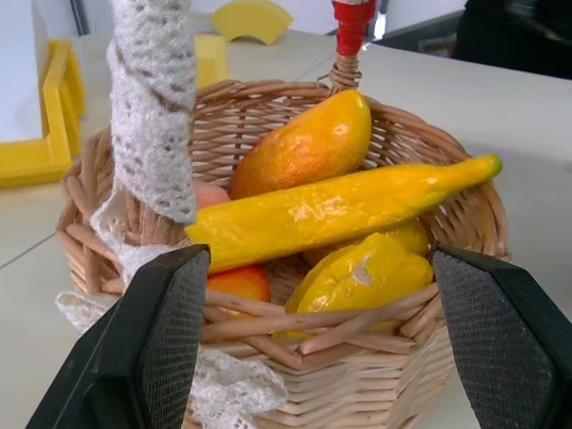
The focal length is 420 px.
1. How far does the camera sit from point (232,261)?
0.194 meters
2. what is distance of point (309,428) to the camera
0.139 meters
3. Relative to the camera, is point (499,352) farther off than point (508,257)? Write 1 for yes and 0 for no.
0
